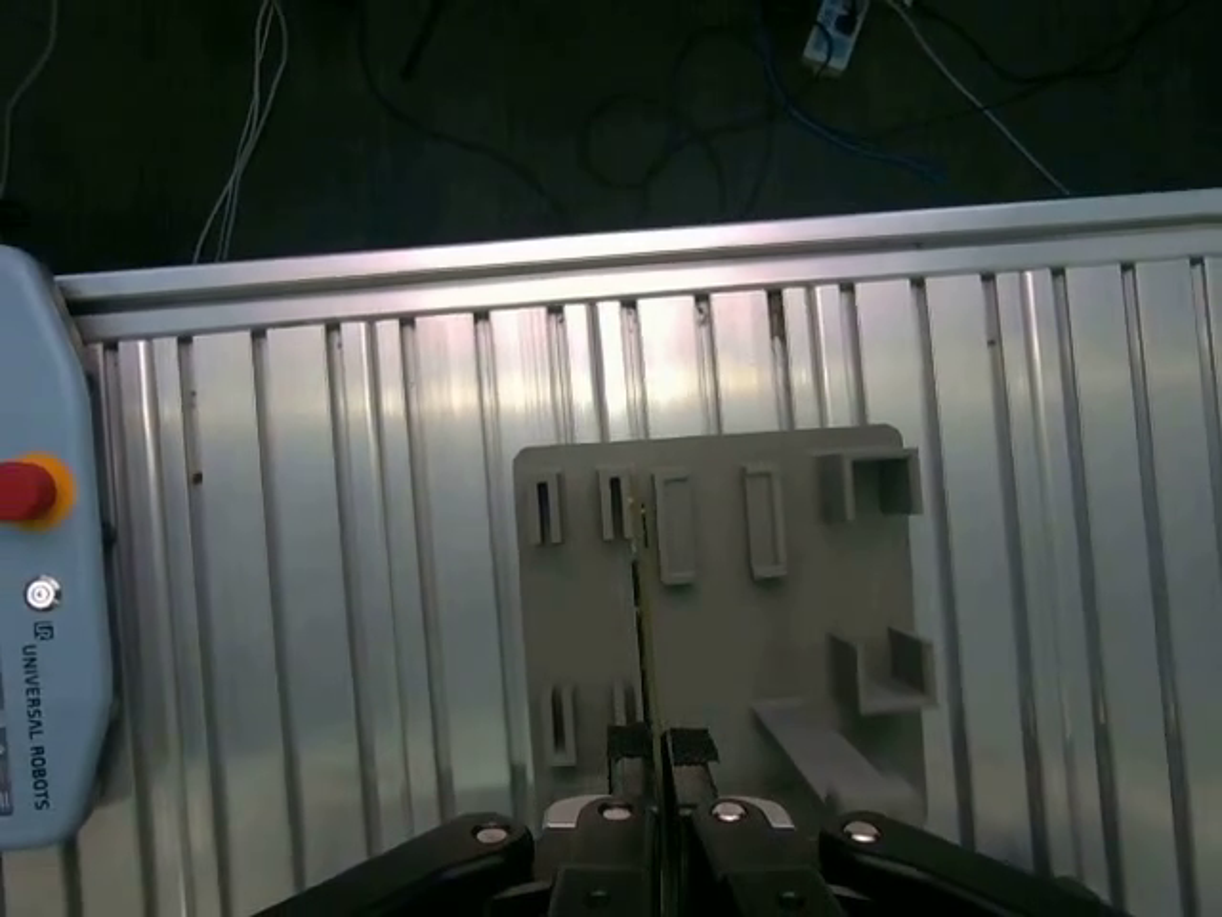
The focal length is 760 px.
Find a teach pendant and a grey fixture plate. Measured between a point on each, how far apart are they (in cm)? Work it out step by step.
Teach pendant: at (35, 631), depth: about 36.2 cm
Grey fixture plate: at (747, 631), depth: about 39.6 cm
Gap across the image: about 35.0 cm
Depth gap = 39.6 - 36.2 = 3.4 cm
Straight-line distance = sqrt(gap across the image^2 + depth gap^2) = sqrt(35.0^2 + 3.4^2) = 35.2 cm
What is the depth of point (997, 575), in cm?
40.9
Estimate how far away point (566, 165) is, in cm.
124.3
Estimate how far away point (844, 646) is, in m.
0.375
